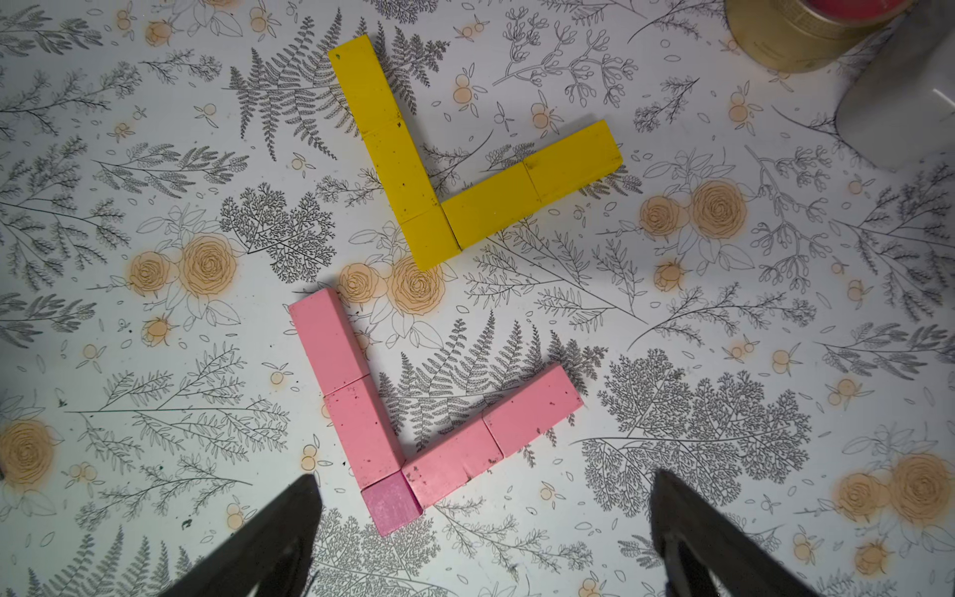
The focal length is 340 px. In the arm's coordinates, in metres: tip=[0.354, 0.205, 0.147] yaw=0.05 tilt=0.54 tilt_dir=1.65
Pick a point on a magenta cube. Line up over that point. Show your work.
Magenta cube: pixel (391, 504)
Where the gripper would land: (488, 395)
Offset right in the image ≈ -0.062 m
Offset up in the image ≈ -0.062 m
Image right, in the arm's axes = (cos(yaw), sin(yaw)) = (cos(0.05), sin(0.05)) = (0.999, 0.050)
Image up, in the arm's axes = (-sin(yaw), cos(yaw)) = (-0.050, 0.999)
Move = offset right · image right + offset up · image up = -0.062 · (0.999, 0.050) + (-0.062) · (-0.050, 0.999) = (-0.059, -0.065) m
Target = tip + move = (0.354, 0.205) + (-0.059, -0.065) = (0.295, 0.140) m
Distance to move = √((-0.059)² + (-0.065)²) = 0.088 m
Lined up before the move (within 0.02 m)? 0.088 ≥ 0.02, so no
